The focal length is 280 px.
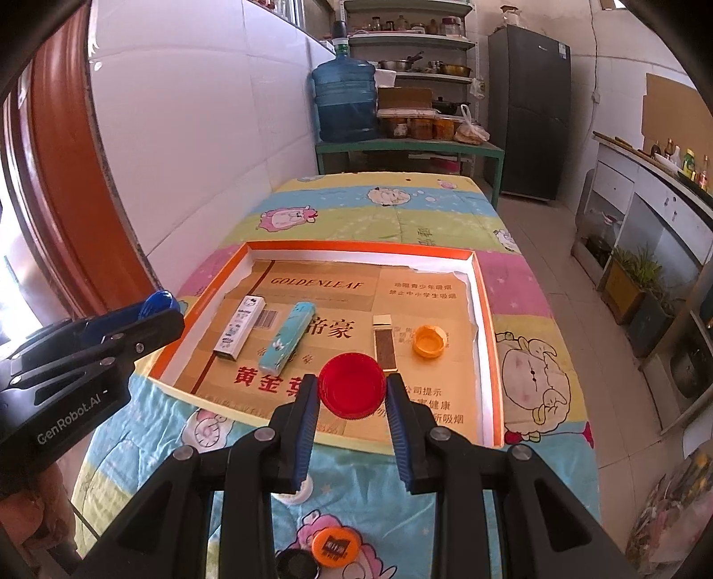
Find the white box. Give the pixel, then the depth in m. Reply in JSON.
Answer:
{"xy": [239, 328], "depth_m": 0.260}

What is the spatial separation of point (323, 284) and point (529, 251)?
1.415 meters

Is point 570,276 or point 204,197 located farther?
point 570,276

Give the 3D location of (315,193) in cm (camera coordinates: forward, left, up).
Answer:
(55.8, 8.4, 25.9)

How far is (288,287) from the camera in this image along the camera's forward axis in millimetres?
319

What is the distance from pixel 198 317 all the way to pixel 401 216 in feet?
1.144

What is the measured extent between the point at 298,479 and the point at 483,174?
263.4 centimetres

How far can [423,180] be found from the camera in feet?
1.928

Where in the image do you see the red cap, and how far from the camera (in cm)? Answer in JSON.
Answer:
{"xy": [352, 385], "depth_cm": 11.8}

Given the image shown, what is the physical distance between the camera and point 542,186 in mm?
1683

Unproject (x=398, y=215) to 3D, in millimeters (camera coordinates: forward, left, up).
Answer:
(444, -76, 164)

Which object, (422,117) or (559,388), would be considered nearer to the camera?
(559,388)

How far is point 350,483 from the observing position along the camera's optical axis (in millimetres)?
164

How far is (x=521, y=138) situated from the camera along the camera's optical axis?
1458mm

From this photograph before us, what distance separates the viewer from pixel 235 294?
0.317m

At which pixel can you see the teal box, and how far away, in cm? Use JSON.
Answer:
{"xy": [288, 337], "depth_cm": 24.6}

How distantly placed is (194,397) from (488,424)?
0.747ft

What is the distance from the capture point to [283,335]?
249 millimetres

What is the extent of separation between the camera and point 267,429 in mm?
80

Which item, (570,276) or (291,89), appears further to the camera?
(570,276)
